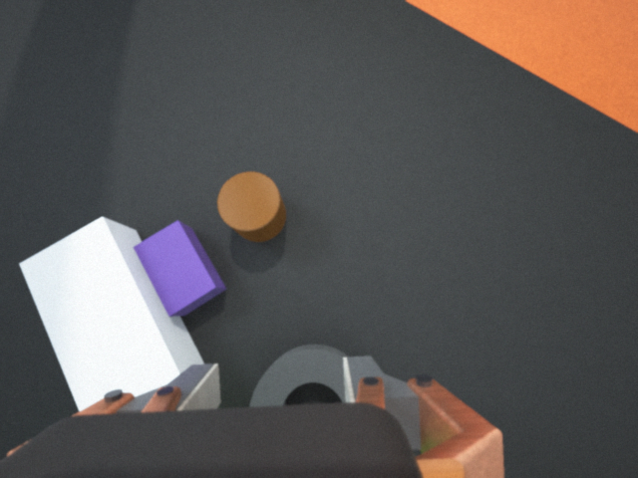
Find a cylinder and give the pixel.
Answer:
[252, 206]

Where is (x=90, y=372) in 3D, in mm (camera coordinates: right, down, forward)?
(-109, 64, 141)

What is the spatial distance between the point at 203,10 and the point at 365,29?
123 mm

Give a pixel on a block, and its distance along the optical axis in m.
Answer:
[178, 269], 0.162 m

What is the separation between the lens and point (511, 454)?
0.511 ft

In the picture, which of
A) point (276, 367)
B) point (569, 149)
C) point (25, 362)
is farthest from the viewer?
point (569, 149)

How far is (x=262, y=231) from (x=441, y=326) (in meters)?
0.115

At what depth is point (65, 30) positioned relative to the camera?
222 millimetres

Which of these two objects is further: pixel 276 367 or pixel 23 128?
pixel 23 128

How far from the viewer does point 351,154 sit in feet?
0.641

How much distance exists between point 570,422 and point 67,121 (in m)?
0.361

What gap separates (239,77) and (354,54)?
0.084 meters

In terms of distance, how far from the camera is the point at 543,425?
158 mm

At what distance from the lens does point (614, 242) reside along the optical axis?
18.0 cm

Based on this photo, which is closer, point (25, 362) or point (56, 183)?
point (25, 362)

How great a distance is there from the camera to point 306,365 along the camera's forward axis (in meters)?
0.149

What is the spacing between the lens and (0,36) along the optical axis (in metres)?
0.222

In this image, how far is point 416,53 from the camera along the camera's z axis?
0.212 meters

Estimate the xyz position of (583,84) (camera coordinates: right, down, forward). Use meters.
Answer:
(0.821, -0.481, 0.917)
